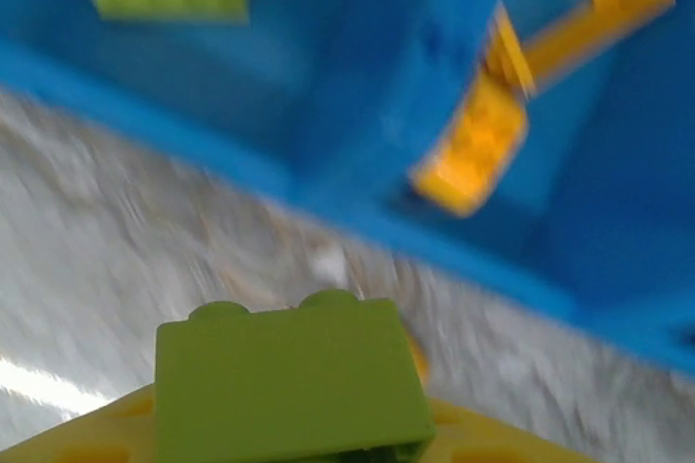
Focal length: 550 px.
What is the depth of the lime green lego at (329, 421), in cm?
6.2
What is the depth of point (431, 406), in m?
0.078
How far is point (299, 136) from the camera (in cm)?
25.2
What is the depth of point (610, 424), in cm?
34.4
